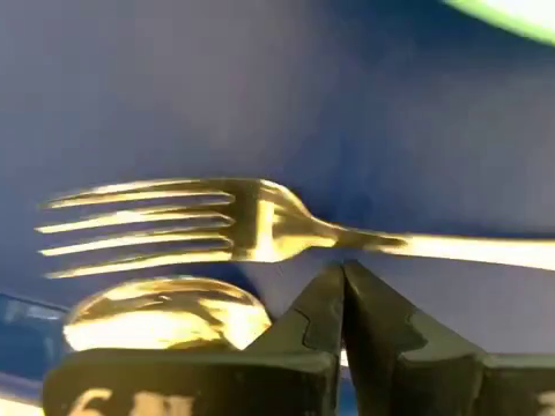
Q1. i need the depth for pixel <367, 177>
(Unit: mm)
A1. 101 millimetres

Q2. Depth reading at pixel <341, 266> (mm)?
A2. 100 millimetres

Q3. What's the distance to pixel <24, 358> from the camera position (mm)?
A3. 134 millimetres

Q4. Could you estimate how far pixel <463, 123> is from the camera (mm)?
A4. 93 millimetres

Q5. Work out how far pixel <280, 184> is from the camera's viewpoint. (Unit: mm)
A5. 104 millimetres

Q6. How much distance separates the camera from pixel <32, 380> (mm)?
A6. 133 millimetres

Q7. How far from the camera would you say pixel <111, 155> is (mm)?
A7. 114 millimetres

